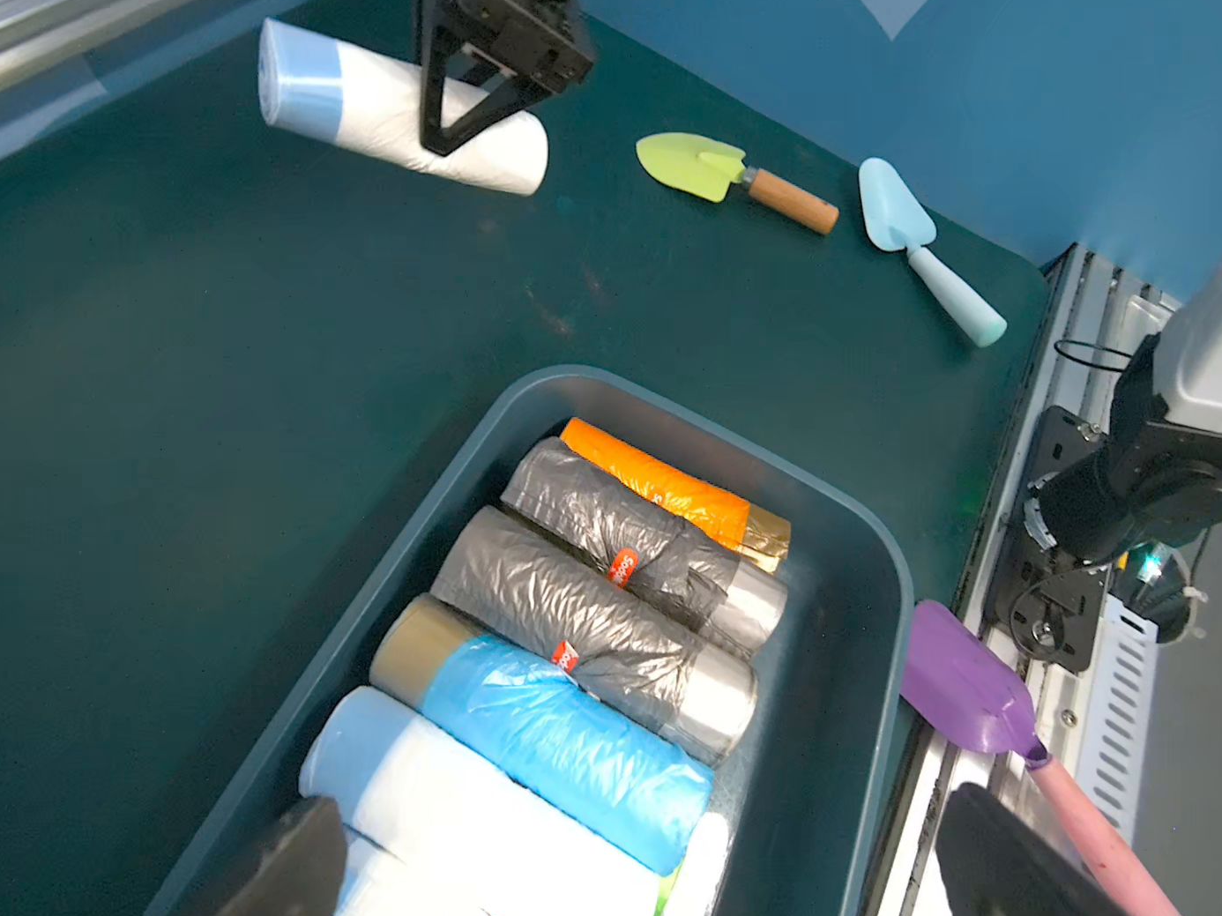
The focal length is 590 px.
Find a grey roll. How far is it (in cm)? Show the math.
Pixel: (696, 580)
Edge pixels: (517, 466), (773, 629)
Size in the image = √((773 - 517)² + (629 - 466)²) = 303 px
Actual size ≈ 14.7 cm
Distance = focal length · actual size / size in the image = 590 · 14.7 / 303 = 28.6 cm
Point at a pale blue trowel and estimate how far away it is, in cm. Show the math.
Pixel: (896, 219)
Edge pixels: (859, 173), (988, 344)
Size in the image = √((988 - 859)² + (344 - 173)²) = 214 px
Actual size ≈ 19.7 cm
Distance = focal length · actual size / size in the image = 590 · 19.7 / 214 = 54.3 cm
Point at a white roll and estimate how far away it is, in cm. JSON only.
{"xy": [426, 796], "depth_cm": 23.1}
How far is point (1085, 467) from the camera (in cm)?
39.3
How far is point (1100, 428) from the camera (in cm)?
49.3
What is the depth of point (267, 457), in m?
0.36
